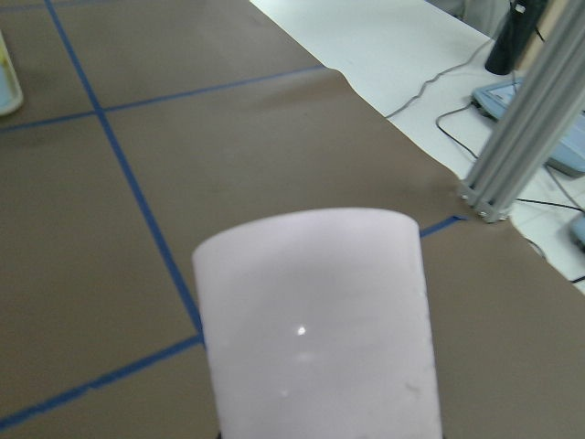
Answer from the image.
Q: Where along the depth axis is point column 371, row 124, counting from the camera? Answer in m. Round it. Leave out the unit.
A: 0.67
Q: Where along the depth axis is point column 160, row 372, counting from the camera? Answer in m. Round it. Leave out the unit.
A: 0.37
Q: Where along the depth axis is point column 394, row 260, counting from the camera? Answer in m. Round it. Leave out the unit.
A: 0.12
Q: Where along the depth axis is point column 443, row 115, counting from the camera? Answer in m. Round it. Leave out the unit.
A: 0.91
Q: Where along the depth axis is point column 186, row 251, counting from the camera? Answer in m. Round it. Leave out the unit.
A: 0.46
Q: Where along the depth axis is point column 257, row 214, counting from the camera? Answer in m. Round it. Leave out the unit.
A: 0.51
